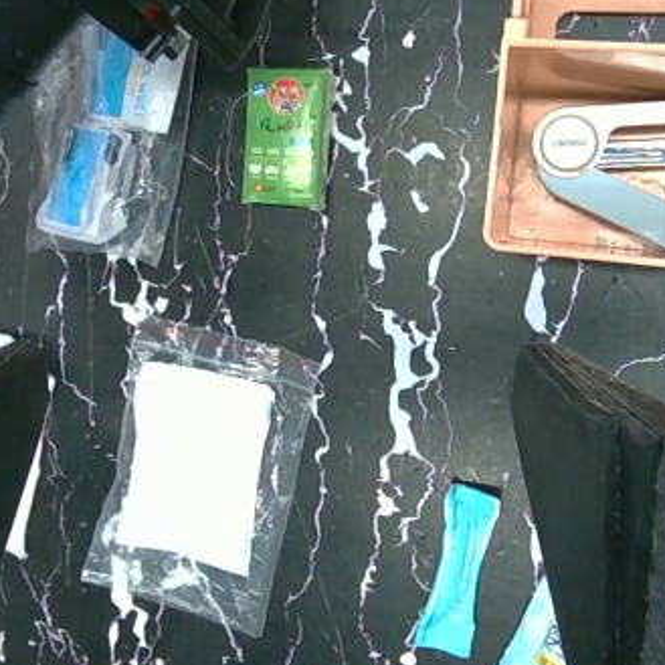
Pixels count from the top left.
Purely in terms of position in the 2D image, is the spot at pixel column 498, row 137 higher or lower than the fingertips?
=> higher
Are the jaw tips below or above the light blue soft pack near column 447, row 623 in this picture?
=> above
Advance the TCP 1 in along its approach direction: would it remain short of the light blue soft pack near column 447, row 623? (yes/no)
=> no
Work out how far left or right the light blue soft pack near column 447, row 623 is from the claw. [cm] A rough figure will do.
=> 6 cm to the right
